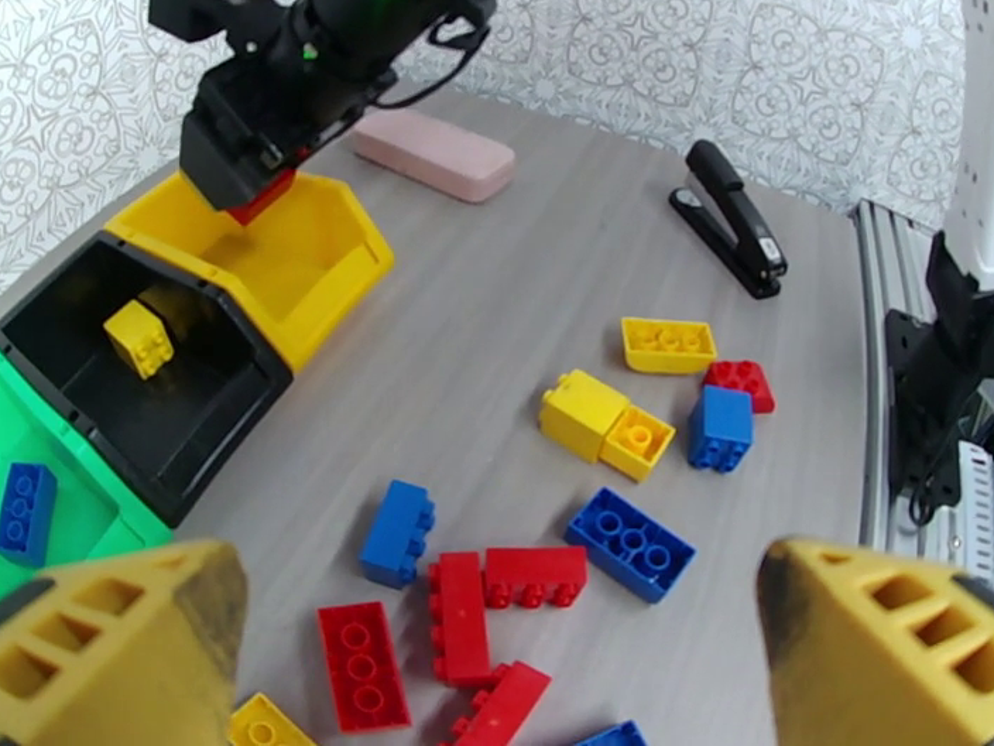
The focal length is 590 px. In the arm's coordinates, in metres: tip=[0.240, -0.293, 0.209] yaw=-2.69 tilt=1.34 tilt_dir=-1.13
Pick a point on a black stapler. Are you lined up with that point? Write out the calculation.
Black stapler: pixel (730, 221)
Going straight down, the gripper lands at: (472, 718)
Gap right in the picture ≈ 0.213 m
Gap up in the picture ≈ 0.361 m
Picture right, in the arm's axes = (cos(yaw), sin(yaw)) = (cos(-2.69), sin(-2.69)) = (-0.900, -0.436)
Picture up, in the arm's axes = (-sin(yaw), cos(yaw)) = (0.436, -0.900)
Move = gap right × picture right + gap up × picture up = 0.213 × (-0.900, -0.436) + 0.361 × (0.436, -0.900) = (-0.034, -0.418) m
New position = tip + move = (0.240, -0.293) + (-0.034, -0.418) = (0.206, -0.711) m
Length of the move = √((-0.034)² + (-0.418)²) = 0.419 m
Lined up (within 0.02 m)? 0.419 ≥ 0.02, so no
